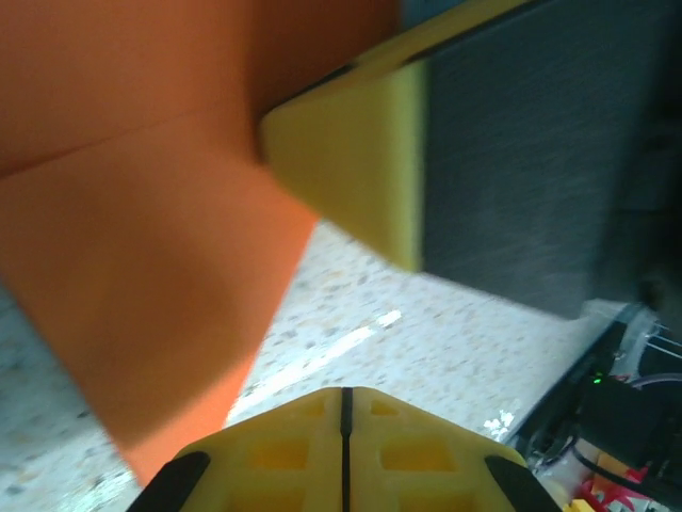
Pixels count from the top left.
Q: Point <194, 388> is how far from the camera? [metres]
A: It's roughly 0.100 m from the lens.
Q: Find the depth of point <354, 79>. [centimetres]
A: It's roughly 6.9 cm from the lens.
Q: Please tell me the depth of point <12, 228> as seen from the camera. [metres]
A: About 0.066 m from the camera.
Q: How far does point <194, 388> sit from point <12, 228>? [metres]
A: 0.053 m or so.
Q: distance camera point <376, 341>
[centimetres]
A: Roughly 14.6 cm.
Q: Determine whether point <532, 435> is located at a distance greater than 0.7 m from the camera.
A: No.
